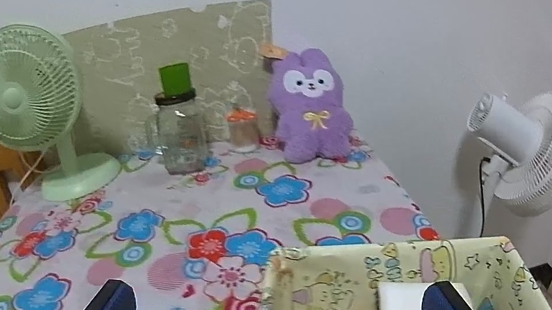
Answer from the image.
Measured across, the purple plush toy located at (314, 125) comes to 4.6 in.
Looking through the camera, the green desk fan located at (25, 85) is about 16.6 in away.
